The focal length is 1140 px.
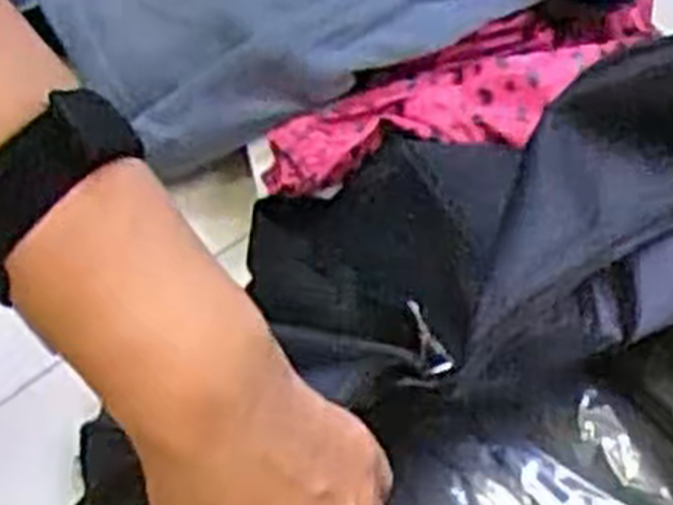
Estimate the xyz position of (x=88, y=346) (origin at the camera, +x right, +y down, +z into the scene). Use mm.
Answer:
(-70, 26, 329)

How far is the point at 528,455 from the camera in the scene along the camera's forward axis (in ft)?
1.957

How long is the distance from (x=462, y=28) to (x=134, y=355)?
0.351m

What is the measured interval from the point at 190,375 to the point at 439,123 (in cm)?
31.5

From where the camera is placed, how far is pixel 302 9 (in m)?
0.607

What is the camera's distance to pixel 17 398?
0.638 metres

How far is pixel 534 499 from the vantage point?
0.591 m

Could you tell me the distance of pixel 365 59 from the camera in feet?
1.968

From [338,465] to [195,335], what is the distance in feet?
0.255

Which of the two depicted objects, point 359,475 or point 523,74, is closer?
point 359,475

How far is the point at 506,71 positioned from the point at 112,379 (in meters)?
0.366

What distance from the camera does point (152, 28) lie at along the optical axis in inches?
24.97

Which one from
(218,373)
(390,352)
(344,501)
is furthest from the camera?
(390,352)

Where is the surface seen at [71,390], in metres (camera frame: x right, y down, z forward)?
(-0.146, 0.076, 0.643)

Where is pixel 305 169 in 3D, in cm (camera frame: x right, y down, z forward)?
(-1.5, -4.2, 58.4)

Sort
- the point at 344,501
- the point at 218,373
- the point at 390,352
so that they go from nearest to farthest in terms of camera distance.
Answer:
1. the point at 218,373
2. the point at 344,501
3. the point at 390,352

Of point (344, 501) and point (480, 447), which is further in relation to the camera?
point (480, 447)

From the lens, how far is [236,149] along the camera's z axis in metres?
0.651

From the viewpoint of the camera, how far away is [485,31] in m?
0.623

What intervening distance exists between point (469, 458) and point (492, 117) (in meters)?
0.185

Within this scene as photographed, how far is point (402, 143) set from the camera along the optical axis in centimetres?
59.7

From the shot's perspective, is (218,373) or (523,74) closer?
(218,373)

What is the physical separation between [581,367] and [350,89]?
0.195 m
